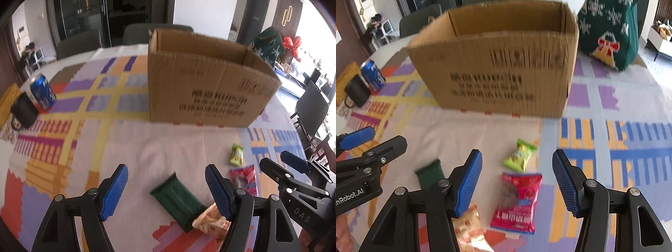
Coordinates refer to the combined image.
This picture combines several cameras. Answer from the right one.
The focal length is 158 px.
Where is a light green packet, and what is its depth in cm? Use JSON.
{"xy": [520, 154], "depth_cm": 21.2}
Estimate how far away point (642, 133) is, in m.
0.215
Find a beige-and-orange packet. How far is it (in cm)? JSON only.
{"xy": [471, 232], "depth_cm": 13.7}
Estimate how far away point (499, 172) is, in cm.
21.1
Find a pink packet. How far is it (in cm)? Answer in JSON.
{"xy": [518, 202], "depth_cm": 16.9}
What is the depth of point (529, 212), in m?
0.158
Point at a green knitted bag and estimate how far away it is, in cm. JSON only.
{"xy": [610, 19], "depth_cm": 24.4}
